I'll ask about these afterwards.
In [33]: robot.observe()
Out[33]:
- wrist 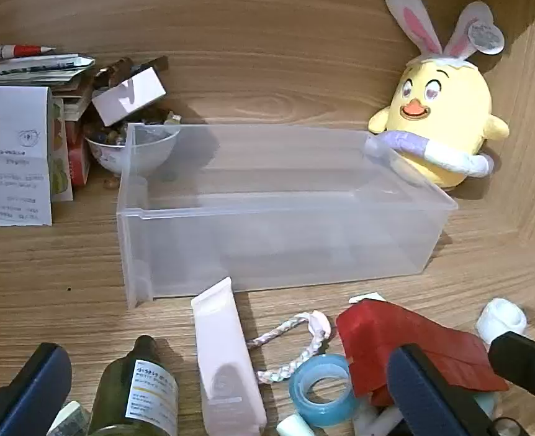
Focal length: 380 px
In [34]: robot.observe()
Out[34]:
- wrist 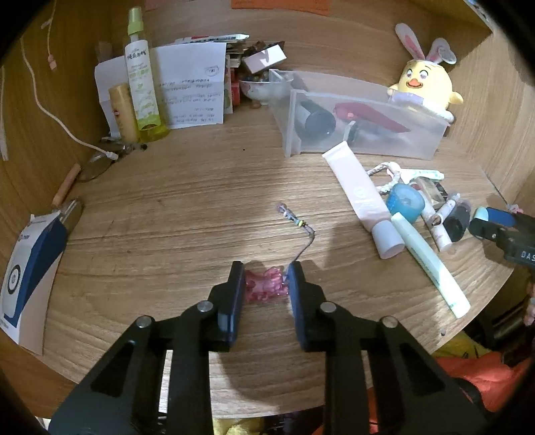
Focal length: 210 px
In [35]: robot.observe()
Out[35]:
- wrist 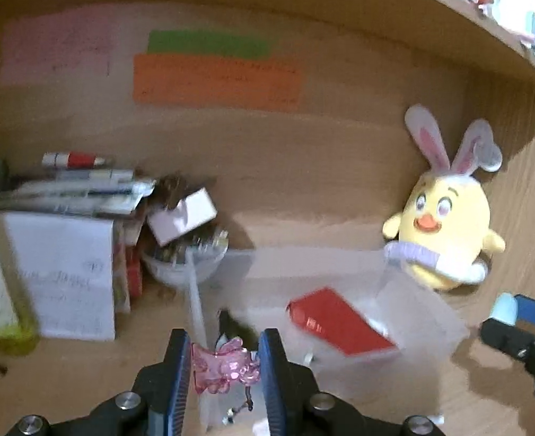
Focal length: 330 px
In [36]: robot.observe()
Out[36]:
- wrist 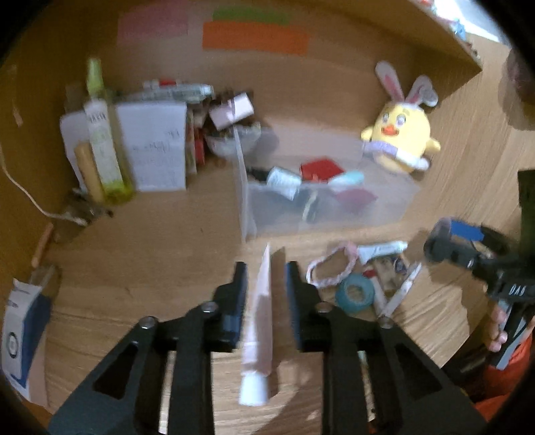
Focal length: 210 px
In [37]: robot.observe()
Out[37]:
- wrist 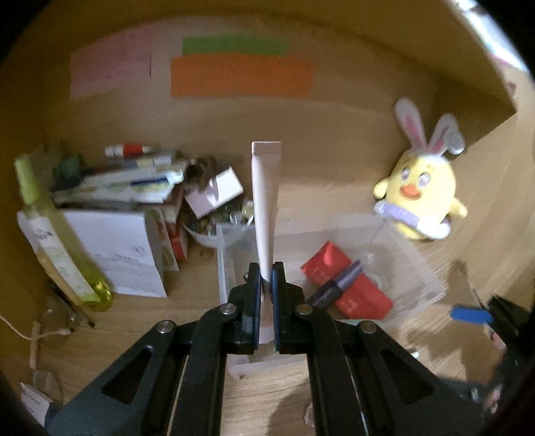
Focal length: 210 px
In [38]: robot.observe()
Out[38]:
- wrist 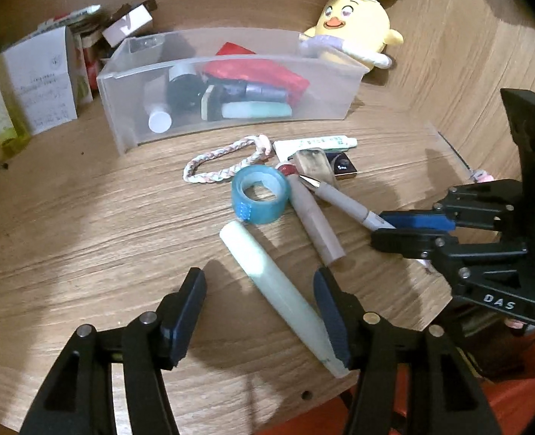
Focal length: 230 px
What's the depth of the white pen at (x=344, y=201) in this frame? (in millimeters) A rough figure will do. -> 151 millimetres
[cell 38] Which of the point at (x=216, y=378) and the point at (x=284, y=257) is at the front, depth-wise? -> The point at (x=216, y=378)
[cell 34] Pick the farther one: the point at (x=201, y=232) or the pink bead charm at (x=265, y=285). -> The point at (x=201, y=232)
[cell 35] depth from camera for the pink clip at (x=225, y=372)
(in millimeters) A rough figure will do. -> 114 millimetres
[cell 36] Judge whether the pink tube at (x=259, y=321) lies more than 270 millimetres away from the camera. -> No
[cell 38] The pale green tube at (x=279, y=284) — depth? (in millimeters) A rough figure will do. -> 117 millimetres
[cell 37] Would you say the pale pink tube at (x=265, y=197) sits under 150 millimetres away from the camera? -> Yes
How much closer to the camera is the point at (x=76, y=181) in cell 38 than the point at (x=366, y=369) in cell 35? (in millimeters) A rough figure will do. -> 79 millimetres
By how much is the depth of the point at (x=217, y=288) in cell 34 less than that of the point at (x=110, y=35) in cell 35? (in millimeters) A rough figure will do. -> 213 millimetres
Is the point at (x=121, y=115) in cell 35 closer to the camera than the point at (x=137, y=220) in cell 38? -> No
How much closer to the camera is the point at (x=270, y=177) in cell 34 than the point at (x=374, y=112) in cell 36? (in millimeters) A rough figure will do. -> 233 millimetres
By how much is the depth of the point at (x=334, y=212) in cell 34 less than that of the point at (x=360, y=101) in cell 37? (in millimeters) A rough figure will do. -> 121 millimetres
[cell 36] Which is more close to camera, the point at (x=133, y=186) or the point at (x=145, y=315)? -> The point at (x=145, y=315)
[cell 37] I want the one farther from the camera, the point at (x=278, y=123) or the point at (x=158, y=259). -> The point at (x=278, y=123)
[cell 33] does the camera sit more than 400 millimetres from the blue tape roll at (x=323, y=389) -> No
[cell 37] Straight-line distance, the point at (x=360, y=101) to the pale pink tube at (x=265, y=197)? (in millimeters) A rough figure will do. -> 321 millimetres
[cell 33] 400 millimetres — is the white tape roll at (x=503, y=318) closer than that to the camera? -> Yes
